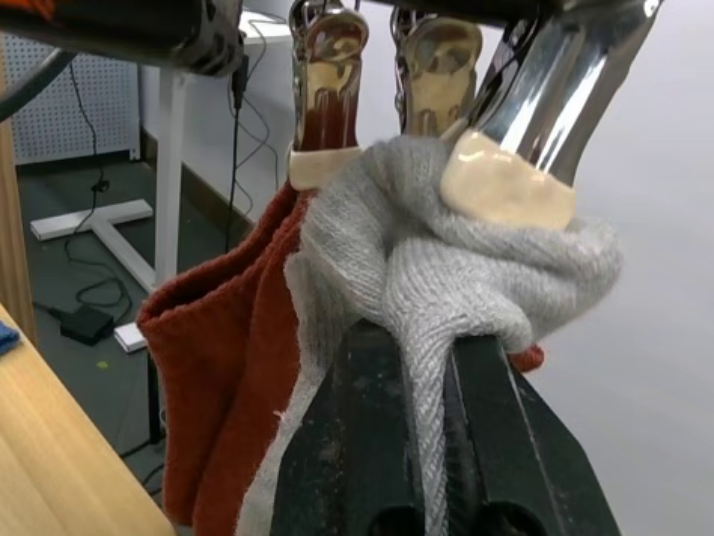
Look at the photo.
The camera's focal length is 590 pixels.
the metal clip at (546, 113) z distance from camera - 9 centimetres
depth to the surface at (139, 259) - 126 centimetres
camera-to-surface at (323, 283) distance - 9 centimetres
the surface at (445, 413) z distance from camera - 7 centimetres
